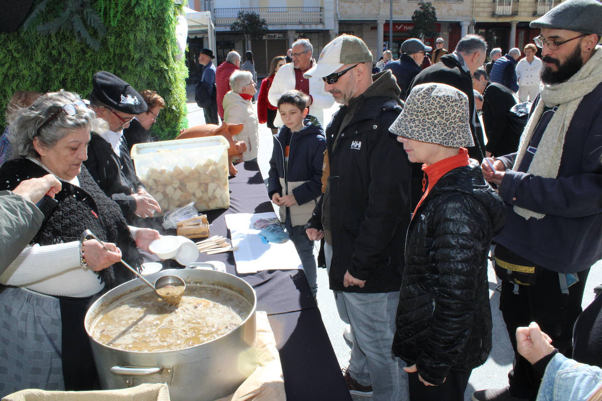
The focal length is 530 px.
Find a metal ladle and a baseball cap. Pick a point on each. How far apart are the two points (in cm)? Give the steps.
Metal ladle: pixel (159, 280), depth: about 165.1 cm
Baseball cap: pixel (339, 55), depth: about 199.5 cm
Gap in the image plane: about 99.1 cm
Depth gap = 199.5 - 165.1 = 34.4 cm
Straight-line distance = sqrt(gap in the image plane^2 + depth gap^2) = sqrt(99.1^2 + 34.4^2) = 104.9 cm
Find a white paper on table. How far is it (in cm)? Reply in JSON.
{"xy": [256, 248], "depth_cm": 232.1}
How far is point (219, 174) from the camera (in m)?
2.765
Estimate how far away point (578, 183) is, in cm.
176.3
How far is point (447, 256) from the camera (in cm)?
150.7
